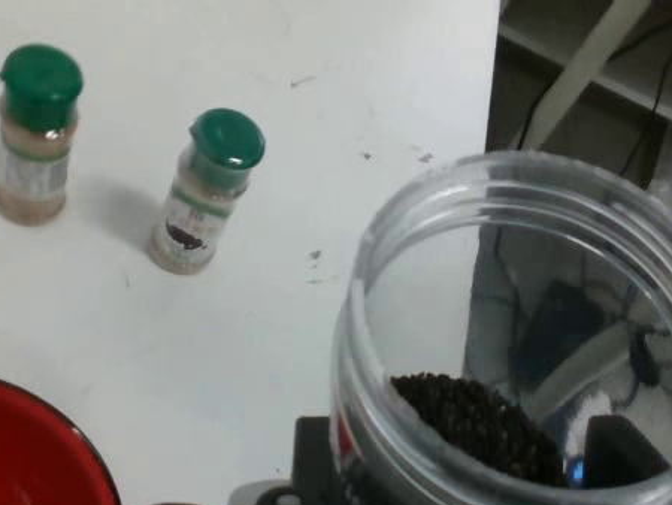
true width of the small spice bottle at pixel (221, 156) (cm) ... 3
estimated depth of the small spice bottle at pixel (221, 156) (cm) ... 44
